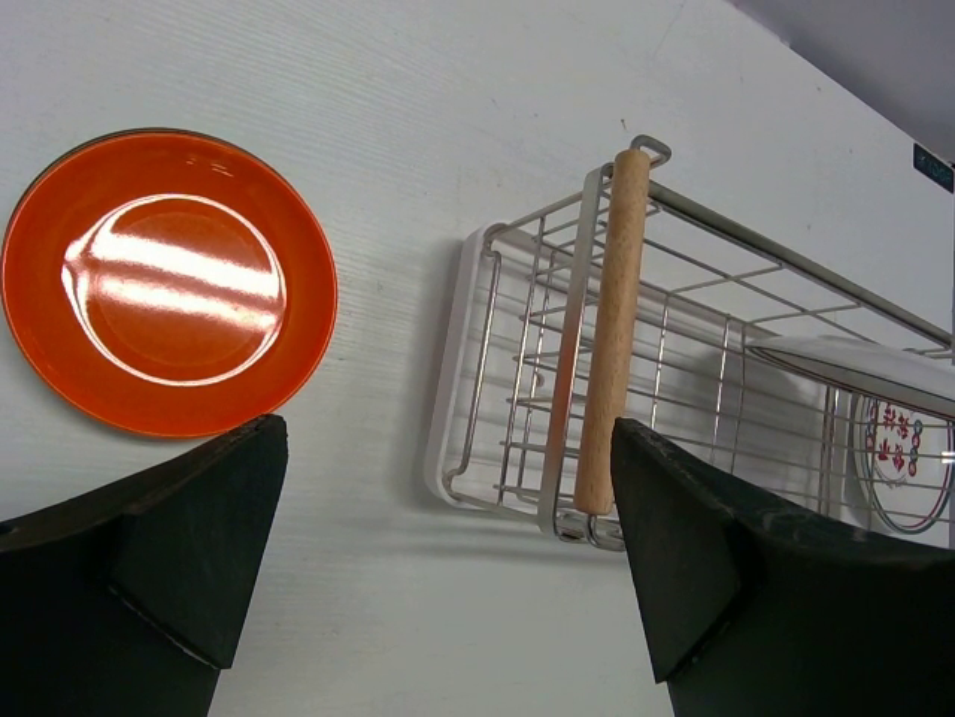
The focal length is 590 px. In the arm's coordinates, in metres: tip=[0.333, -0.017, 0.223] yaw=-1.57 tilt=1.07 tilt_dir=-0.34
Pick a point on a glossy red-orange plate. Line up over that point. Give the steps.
Glossy red-orange plate: at (170, 295)
Spot straight below the gripper: (267, 424)
Error right in the picture ~ -0.053 m
Error up in the picture ~ 0.068 m
Picture right, in the arm's axes = (cos(yaw), sin(yaw)) = (cos(-1.57), sin(-1.57)) = (0.001, -1.000)
Picture up, in the arm's axes = (-sin(yaw), cos(yaw)) = (1.000, 0.001)
Move = error right * picture right + error up * picture up = -0.053 * (0.001, -1.000) + 0.068 * (1.000, 0.001) = (0.068, 0.053) m
Goal = tip + move = (0.333, -0.017) + (0.068, 0.053) = (0.401, 0.036) m
Distance to move = sqrt(0.068**2 + 0.053**2) = 0.086 m
Lined up to begin with (within 0.02 m)? 0.086 >= 0.02, so no
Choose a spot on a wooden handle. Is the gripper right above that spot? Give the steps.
Wooden handle: at (631, 168)
Spot straight below the gripper: (267, 424)
Error right in the picture ~ 0.099 m
Error up in the picture ~ 0.103 m
Picture right, in the arm's axes = (cos(yaw), sin(yaw)) = (cos(-1.57), sin(-1.57)) = (0.001, -1.000)
Picture up, in the arm's axes = (-sin(yaw), cos(yaw)) = (1.000, 0.001)
Move = error right * picture right + error up * picture up = 0.099 * (0.001, -1.000) + 0.103 * (1.000, 0.001) = (0.103, -0.099) m
Goal = tip + move = (0.333, -0.017) + (0.103, -0.099) = (0.436, -0.116) m
Distance to move = sqrt(0.103**2 + (-0.099)**2) = 0.143 m
Lined up (within 0.02 m)? 0.143 >= 0.02, so no
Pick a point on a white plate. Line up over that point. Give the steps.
White plate: at (916, 381)
Spot straight below the gripper: (267, 424)
Error right in the picture ~ 0.336 m
Error up in the picture ~ 0.025 m
Picture right, in the arm's axes = (cos(yaw), sin(yaw)) = (cos(-1.57), sin(-1.57)) = (0.001, -1.000)
Picture up, in the arm's axes = (-sin(yaw), cos(yaw)) = (1.000, 0.001)
Move = error right * picture right + error up * picture up = 0.336 * (0.001, -1.000) + 0.025 * (1.000, 0.001) = (0.025, -0.336) m
Goal = tip + move = (0.333, -0.017) + (0.025, -0.336) = (0.358, -0.353) m
Distance to move = sqrt(0.025**2 + (-0.336)**2) = 0.337 m
Lined up to begin with (within 0.02 m)? 0.337 >= 0.02, so no
